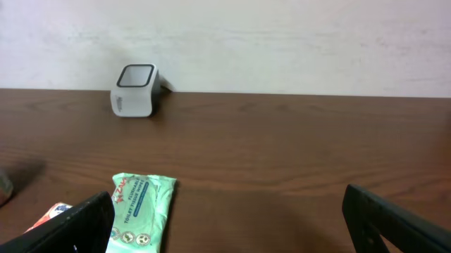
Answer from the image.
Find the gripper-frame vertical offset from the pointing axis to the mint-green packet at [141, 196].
0.114 metres down

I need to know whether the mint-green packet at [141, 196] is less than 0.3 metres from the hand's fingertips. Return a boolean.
True

